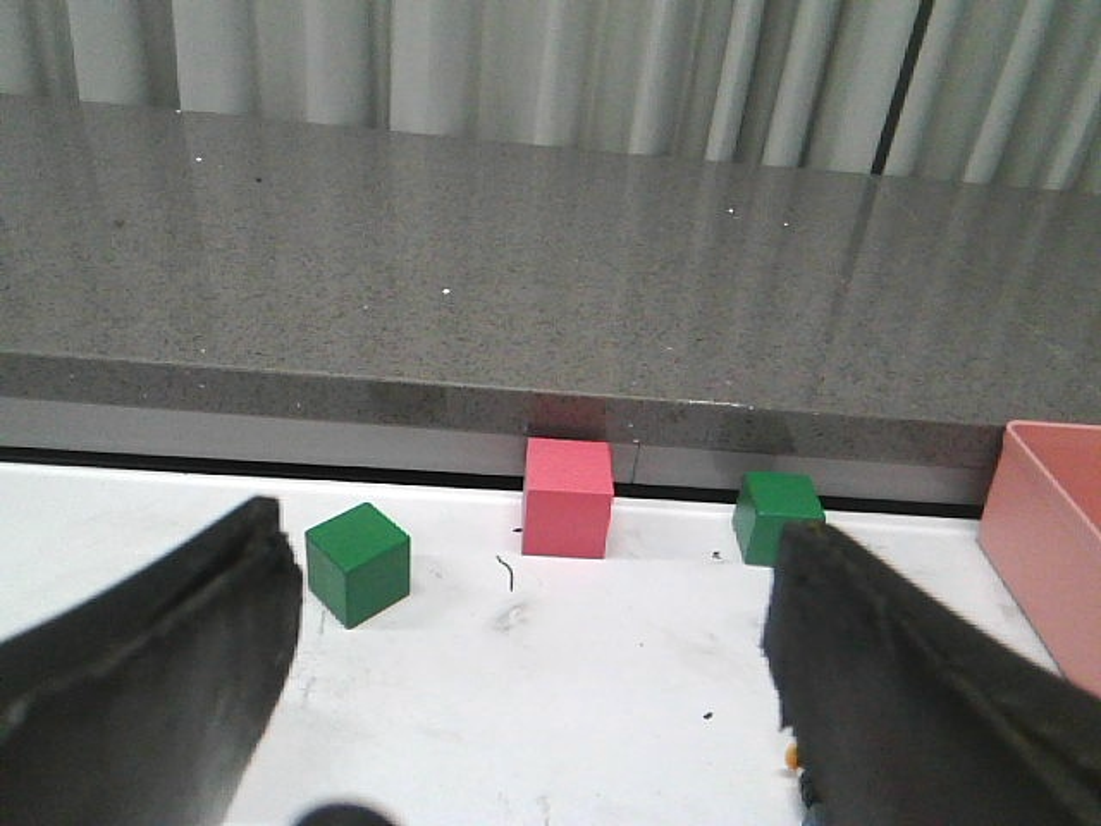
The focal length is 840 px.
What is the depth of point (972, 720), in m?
0.071
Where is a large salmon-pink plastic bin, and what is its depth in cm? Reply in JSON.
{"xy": [1041, 515], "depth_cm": 57.0}
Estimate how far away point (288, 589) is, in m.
0.107
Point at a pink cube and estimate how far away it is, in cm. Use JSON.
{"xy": [568, 477], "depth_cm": 58.4}
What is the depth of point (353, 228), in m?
0.842
